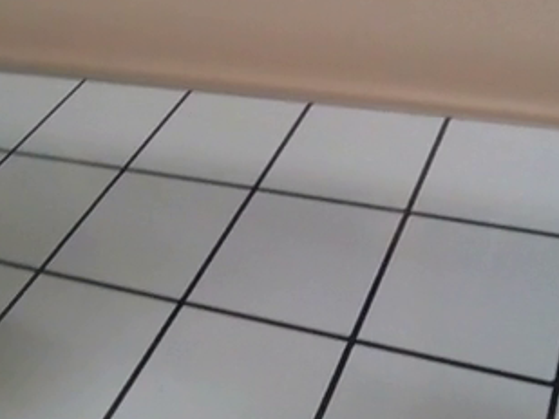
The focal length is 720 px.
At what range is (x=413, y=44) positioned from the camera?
0.50m

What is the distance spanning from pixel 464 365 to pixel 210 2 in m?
0.34

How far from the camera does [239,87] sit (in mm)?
561

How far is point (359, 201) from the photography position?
1.433 feet

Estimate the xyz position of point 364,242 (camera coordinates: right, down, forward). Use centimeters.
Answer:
(4.9, 2.0, 40.9)

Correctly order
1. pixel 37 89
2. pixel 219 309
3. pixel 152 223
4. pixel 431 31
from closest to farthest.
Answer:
pixel 219 309 < pixel 152 223 < pixel 431 31 < pixel 37 89

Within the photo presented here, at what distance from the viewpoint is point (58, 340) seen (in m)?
0.39

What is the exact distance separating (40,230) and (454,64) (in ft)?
0.98

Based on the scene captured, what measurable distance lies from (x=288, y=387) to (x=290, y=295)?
6.1 cm

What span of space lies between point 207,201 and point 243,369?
0.14 metres

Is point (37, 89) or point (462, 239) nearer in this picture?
point (462, 239)

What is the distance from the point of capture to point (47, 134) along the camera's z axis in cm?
55.0

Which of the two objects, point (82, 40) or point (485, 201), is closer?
point (485, 201)

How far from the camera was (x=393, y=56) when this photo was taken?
51.7cm

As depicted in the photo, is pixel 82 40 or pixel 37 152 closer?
pixel 37 152

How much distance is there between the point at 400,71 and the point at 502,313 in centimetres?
22.4

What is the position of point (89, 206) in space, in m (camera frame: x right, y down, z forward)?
(-0.124, -0.001, 0.474)

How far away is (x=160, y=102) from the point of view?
0.56 metres

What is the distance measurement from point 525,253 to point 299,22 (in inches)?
9.72

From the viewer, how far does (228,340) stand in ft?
1.21

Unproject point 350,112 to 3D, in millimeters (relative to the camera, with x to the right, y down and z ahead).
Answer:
(49, -66, 509)

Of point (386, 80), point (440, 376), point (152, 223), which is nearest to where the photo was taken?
point (440, 376)

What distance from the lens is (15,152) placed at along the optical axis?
1.768 ft
